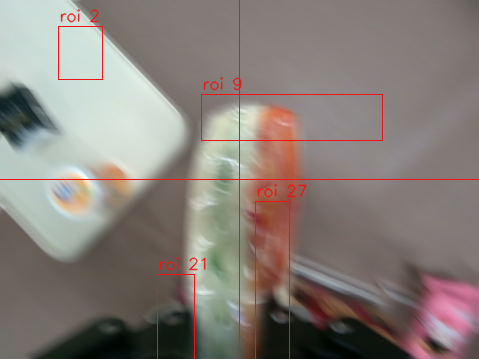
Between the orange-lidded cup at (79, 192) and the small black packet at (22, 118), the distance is 147 millimeters.
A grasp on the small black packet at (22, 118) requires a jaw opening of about 57 millimeters.
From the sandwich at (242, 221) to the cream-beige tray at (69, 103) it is 413 millimeters.
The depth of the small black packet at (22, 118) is 438 millimeters.
